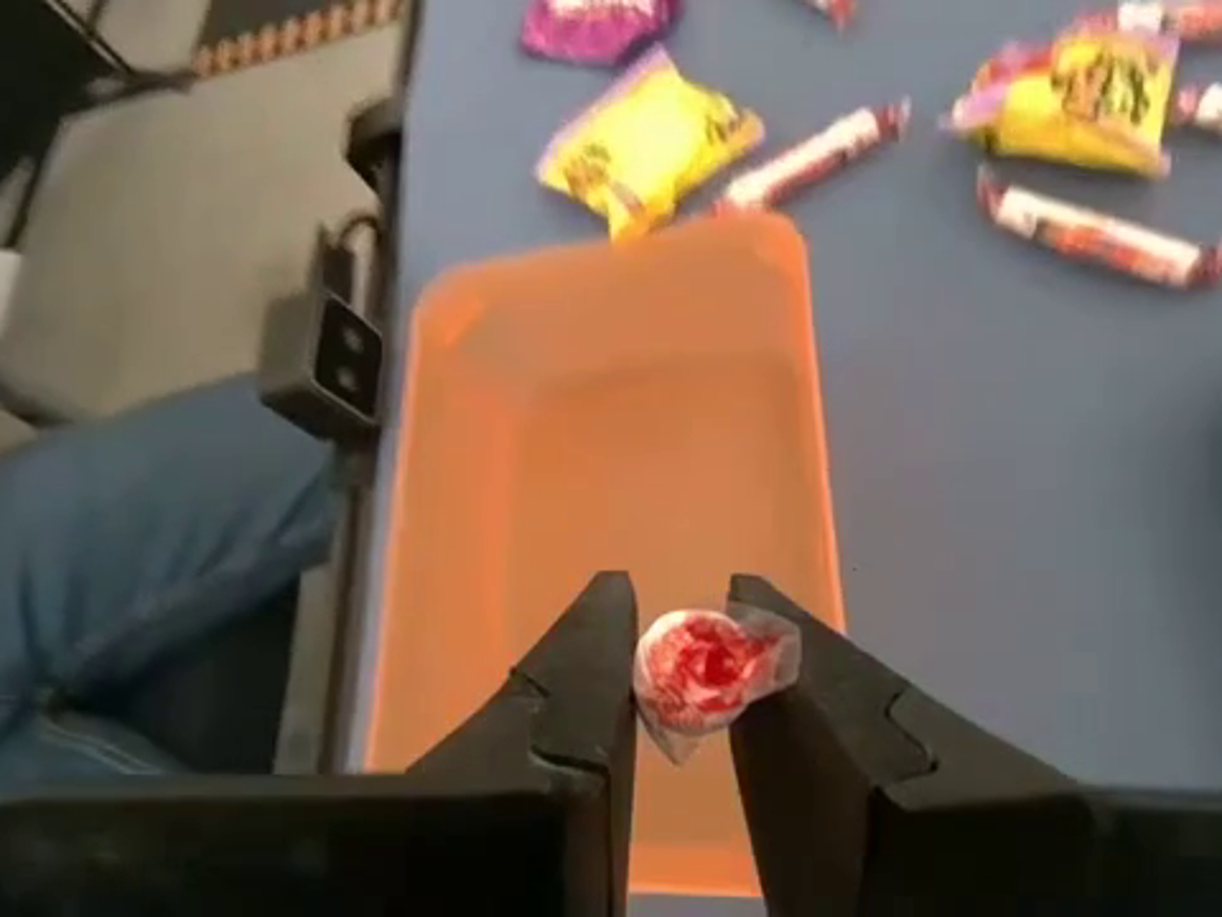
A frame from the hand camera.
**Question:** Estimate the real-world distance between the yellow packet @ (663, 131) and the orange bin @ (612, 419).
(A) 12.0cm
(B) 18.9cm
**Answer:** A

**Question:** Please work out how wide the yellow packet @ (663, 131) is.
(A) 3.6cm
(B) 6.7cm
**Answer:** B

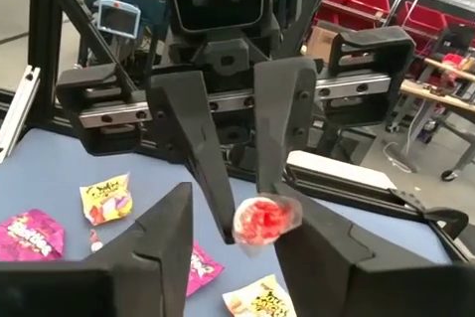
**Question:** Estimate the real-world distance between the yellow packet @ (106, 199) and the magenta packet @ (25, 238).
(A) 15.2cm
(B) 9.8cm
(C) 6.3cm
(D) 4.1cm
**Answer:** B

